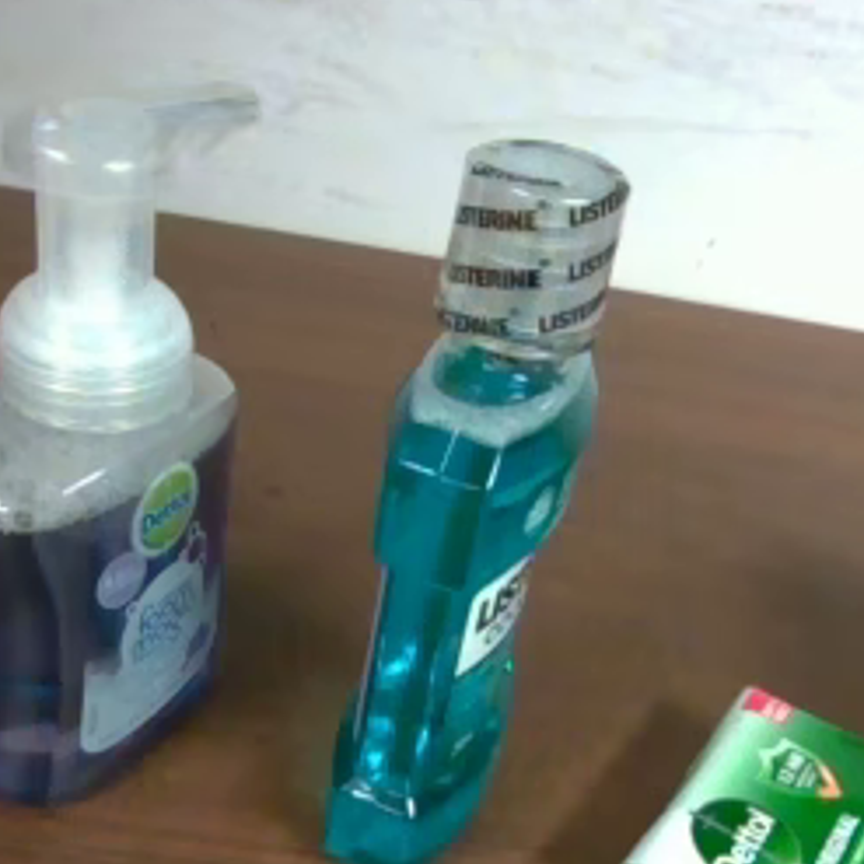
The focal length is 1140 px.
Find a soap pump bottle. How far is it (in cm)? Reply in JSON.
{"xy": [92, 435], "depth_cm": 23.6}
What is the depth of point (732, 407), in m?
0.520
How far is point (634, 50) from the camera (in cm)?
54.0
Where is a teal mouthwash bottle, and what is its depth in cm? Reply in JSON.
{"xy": [494, 400], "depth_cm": 21.4}
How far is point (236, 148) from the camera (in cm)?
58.6
